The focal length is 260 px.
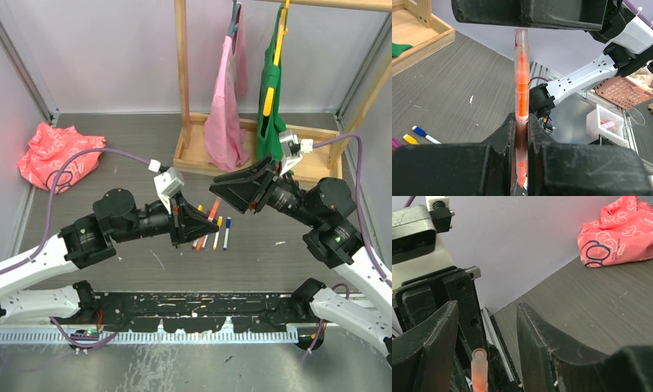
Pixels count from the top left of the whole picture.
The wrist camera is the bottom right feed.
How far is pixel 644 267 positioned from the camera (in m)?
0.691

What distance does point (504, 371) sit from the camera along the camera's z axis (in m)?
0.664

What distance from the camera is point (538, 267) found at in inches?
35.77

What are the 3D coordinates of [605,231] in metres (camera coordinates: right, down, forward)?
(0.239, -0.181, 0.766)

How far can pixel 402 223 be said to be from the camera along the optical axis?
16.5 centimetres

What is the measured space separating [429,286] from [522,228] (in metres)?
0.661

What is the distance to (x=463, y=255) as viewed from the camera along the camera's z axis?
79.9 centimetres

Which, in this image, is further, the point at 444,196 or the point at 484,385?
the point at 444,196

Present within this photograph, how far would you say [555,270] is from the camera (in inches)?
34.91

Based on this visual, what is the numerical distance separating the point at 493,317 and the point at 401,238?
70.9 cm

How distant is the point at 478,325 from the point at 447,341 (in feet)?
0.340

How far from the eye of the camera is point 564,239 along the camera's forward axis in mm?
889

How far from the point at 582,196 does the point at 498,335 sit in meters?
0.516

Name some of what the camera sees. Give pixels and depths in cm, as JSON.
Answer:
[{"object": "cap", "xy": [479, 372], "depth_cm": 16.6}]

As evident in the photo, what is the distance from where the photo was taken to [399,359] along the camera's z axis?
6.1cm

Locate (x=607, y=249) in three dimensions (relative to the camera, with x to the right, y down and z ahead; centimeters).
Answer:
(23.2, -12.4, 73.3)

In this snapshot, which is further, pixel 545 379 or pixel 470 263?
pixel 470 263

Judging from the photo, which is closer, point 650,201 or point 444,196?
point 444,196
